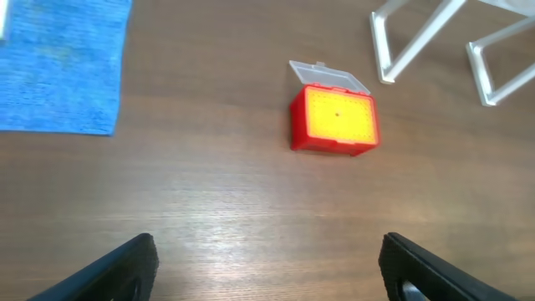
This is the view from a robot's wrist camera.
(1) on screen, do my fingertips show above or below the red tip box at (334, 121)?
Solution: below
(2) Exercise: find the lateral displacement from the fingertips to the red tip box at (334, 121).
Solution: right: 0.086 metres
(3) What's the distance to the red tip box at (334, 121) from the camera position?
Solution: 0.396 metres
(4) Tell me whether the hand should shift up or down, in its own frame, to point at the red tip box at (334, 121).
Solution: down
